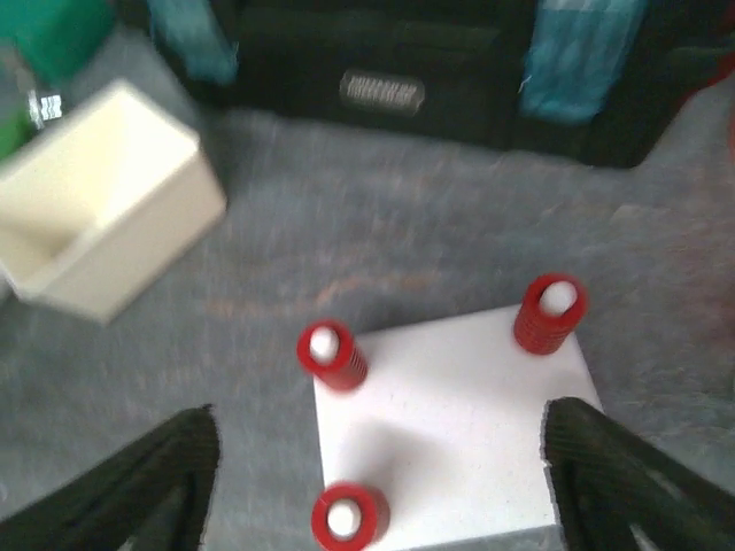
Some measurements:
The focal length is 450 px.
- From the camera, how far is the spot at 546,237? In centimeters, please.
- It's roughly 30.8 cm from the lens.
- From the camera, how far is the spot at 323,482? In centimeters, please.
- It's roughly 25.7 cm from the lens.
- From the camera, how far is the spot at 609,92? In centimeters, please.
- It's roughly 24.8 cm from the lens.
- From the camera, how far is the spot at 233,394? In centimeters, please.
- It's roughly 28.8 cm from the lens.
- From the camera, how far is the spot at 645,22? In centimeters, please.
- It's roughly 20.8 cm from the lens.
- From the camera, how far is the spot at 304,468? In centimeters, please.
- It's roughly 26.2 cm from the lens.
